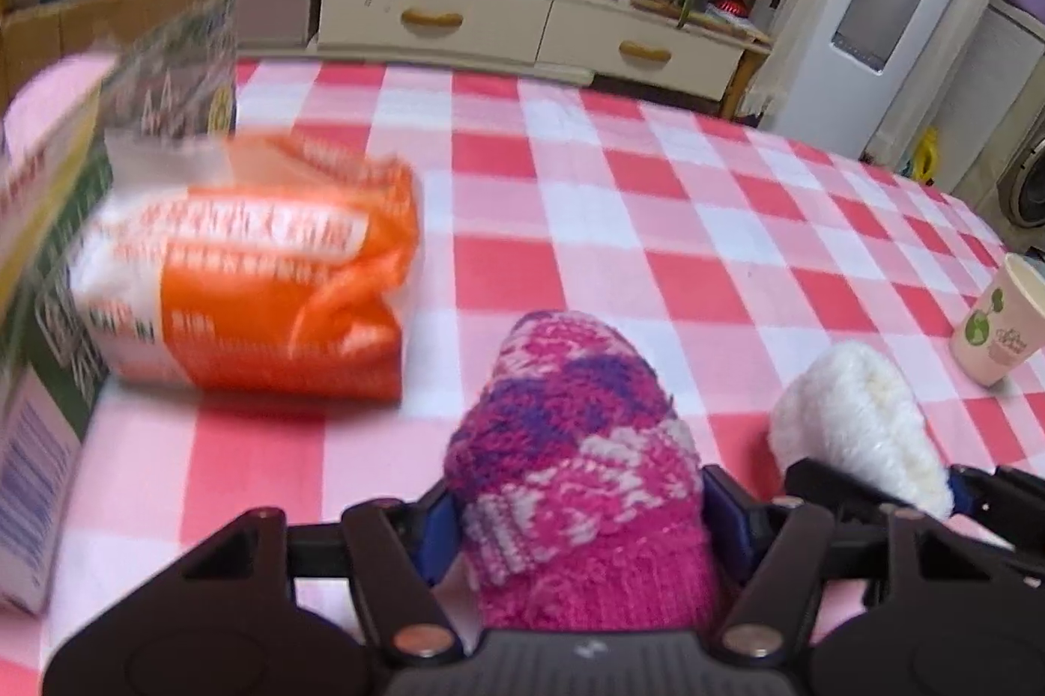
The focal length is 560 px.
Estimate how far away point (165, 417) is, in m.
0.15
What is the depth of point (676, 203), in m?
0.33
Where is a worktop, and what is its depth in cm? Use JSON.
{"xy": [670, 241], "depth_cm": 30.2}
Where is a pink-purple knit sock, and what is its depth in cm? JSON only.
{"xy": [576, 465], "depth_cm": 11.7}
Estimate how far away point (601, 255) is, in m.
0.28
